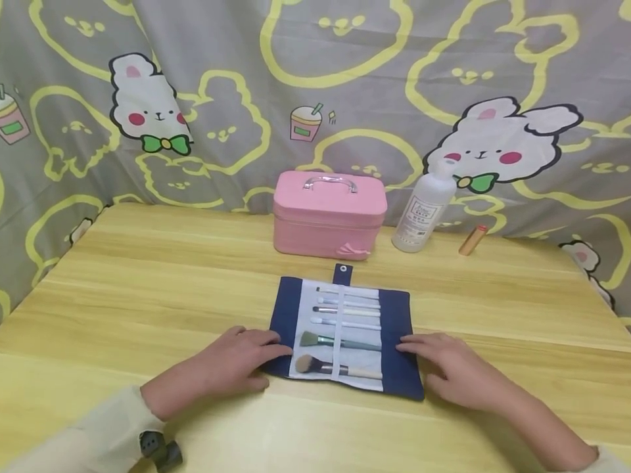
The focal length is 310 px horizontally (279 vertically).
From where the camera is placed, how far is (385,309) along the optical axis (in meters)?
0.530

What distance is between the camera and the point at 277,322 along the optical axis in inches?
19.39

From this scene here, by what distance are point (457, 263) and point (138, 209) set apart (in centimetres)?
69.9

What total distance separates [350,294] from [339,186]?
0.214 meters

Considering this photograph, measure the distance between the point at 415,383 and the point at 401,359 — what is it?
0.121 ft

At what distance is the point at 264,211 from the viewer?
676 millimetres

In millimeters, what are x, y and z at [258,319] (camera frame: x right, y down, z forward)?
(-94, 151, 493)

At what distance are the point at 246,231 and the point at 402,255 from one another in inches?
12.80

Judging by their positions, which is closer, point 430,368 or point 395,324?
point 430,368

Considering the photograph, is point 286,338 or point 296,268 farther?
point 296,268

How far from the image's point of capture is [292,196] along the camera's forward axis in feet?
1.753

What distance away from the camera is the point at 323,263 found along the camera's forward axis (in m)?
0.588

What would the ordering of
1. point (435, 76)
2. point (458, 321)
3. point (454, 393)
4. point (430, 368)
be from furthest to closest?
point (458, 321)
point (435, 76)
point (430, 368)
point (454, 393)

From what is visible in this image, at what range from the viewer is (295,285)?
0.549 meters

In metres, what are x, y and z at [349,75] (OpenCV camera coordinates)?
(0.049, -0.268, 0.471)

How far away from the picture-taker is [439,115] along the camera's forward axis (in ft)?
1.727

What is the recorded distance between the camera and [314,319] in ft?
1.632

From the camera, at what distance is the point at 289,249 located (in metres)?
0.597

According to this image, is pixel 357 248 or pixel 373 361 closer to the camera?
pixel 373 361

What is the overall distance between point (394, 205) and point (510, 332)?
30.7cm

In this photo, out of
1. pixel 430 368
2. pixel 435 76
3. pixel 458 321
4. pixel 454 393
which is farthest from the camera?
pixel 458 321

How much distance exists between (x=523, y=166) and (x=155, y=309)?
680 mm

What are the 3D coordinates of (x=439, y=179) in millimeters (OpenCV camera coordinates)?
(202, -106, 538)
